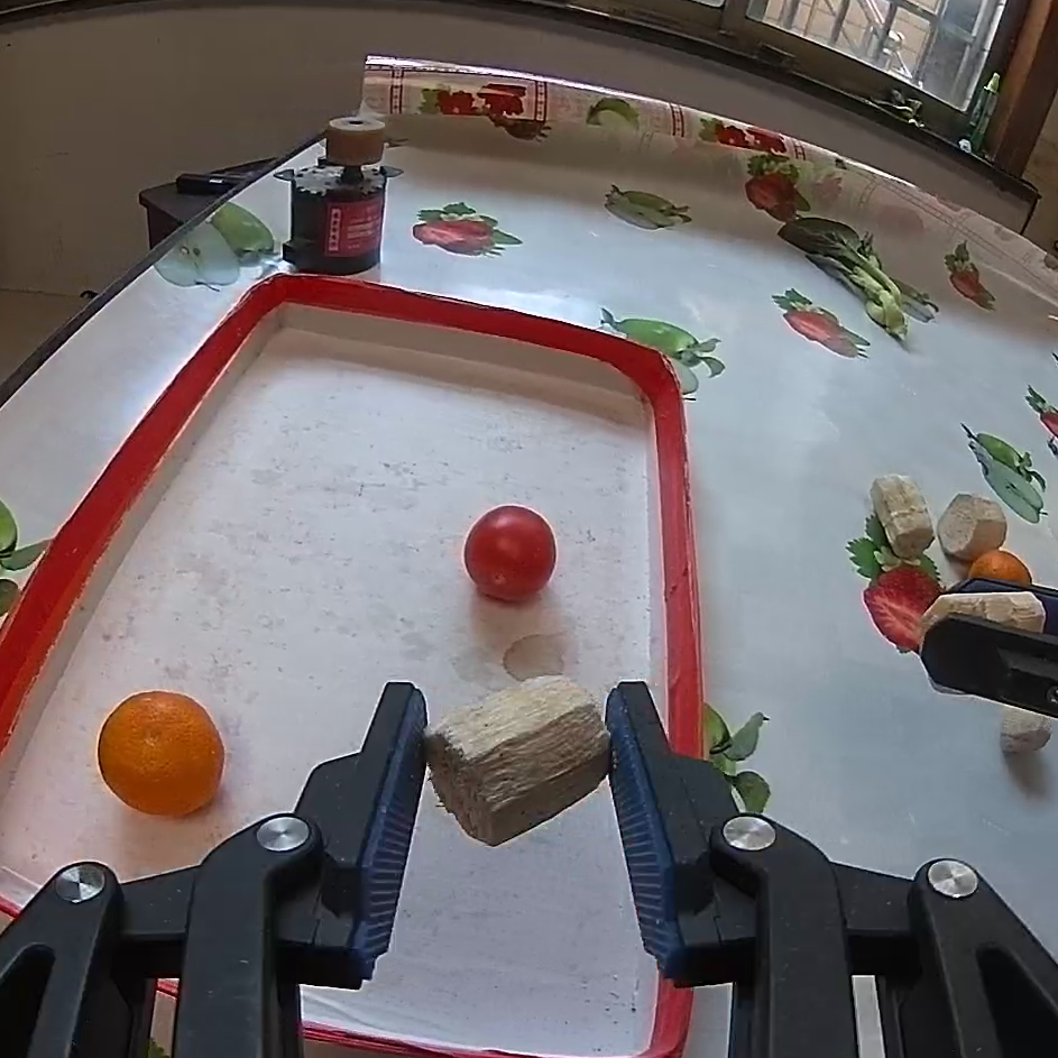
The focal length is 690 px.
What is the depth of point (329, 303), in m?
0.329
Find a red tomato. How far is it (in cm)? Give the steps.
Position in the image: (506, 554)
Opposite edges: (500, 599), (519, 506)
Size in pixels = sqrt((519 - 500)**2 + (599 - 506)**2) = 95 px
Real size ~ 3.2 cm
Distance from the camera = focal length * real size / size in pixels = 690 * 3.2 / 95 = 23.2 cm
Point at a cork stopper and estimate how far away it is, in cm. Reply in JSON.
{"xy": [351, 139], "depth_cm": 33.7}
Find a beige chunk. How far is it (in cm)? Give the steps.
Position in the image: (513, 757)
Opposite edges: (439, 796), (600, 716)
Size in pixels = sqrt((600 - 439)**2 + (796 - 716)**2) = 180 px
Real size ~ 3.1 cm
Distance from the camera = focal length * real size / size in pixels = 690 * 3.1 / 180 = 11.9 cm
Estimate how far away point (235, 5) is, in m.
1.078
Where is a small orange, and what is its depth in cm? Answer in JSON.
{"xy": [157, 742], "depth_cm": 15.5}
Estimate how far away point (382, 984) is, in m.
0.151
